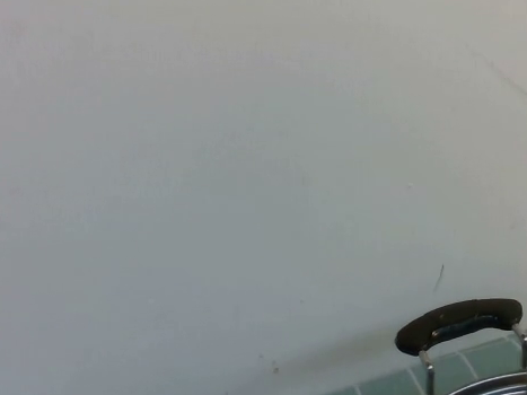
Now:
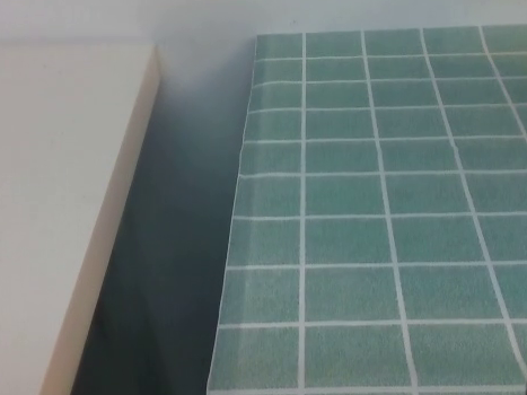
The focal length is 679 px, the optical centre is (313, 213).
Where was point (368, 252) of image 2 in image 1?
out of view
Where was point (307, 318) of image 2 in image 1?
out of view
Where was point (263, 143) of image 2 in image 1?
out of view
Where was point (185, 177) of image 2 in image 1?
out of view
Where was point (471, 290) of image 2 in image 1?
out of view
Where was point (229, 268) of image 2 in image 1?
out of view
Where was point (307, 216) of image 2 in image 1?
out of view
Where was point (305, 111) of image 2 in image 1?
out of view
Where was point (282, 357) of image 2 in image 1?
out of view
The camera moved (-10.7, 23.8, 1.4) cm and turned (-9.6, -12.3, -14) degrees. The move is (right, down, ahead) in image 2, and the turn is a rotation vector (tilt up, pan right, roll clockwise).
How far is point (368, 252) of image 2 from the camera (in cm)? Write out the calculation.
Match in image 1: out of view, so can't triangulate
Estimated depth: about 38.2 cm
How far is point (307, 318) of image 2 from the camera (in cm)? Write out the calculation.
Match in image 1: out of view, so can't triangulate
Estimated depth: about 34.6 cm
